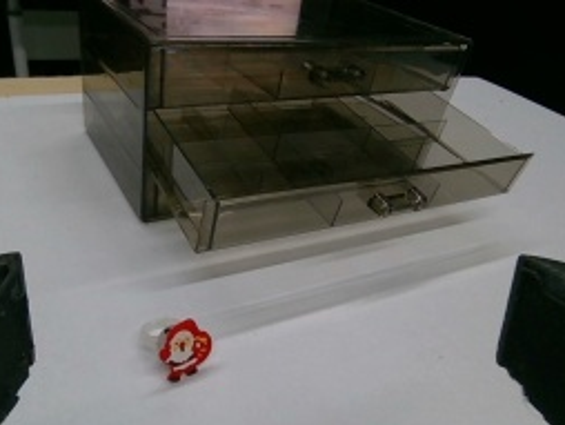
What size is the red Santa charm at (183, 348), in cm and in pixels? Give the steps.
Physical span ~ 2.2 cm
Endpoints: (163, 359), (208, 336)
Span in pixels = sqrt((208 - 163)**2 + (359 - 336)**2) = 51 px
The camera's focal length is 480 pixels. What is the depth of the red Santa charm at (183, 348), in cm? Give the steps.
Distance = focal length * physical span / span in pixels = 480 * 2.2 / 51 = 20.7 cm
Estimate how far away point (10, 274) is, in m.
0.08
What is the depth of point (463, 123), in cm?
33.0
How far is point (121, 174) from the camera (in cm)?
30.7
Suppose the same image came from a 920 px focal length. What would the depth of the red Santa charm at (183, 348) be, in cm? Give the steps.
Distance = focal length * physical span / span in pixels = 920 * 2.2 / 51 = 39.7 cm
